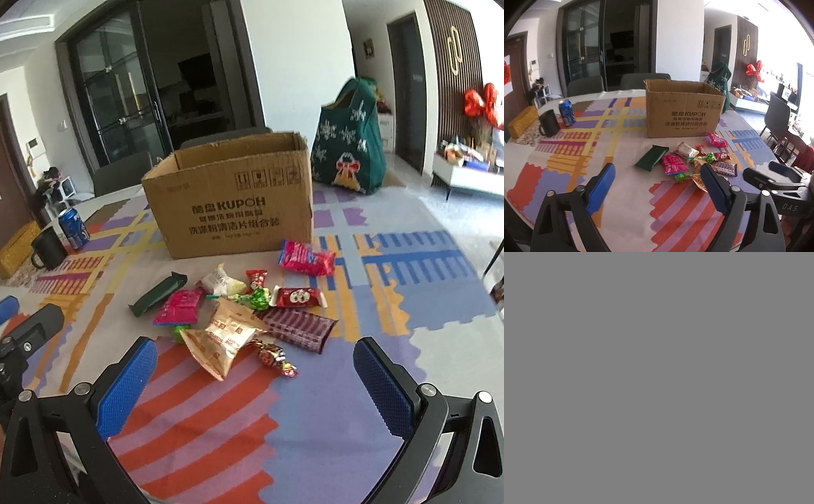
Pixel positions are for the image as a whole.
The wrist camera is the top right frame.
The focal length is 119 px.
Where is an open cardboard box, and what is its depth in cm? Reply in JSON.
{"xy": [683, 111], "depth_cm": 31.8}
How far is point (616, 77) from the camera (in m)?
3.097
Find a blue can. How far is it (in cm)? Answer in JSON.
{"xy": [567, 112], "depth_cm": 38.3}
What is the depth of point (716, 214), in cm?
17.9
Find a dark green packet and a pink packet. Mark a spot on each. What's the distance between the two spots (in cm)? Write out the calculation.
Dark green packet: at (652, 158), depth ≈ 29.3 cm
Pink packet: at (673, 164), depth ≈ 25.8 cm
Offset in the image plane ≈ 5.2 cm
Depth offset = 29.3 − 25.8 = 3.5 cm
Straight-line distance = √(offset in the image plane² + depth offset²) = √(5.2² + 3.5²) = 6.3 cm
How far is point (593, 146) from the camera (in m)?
0.332
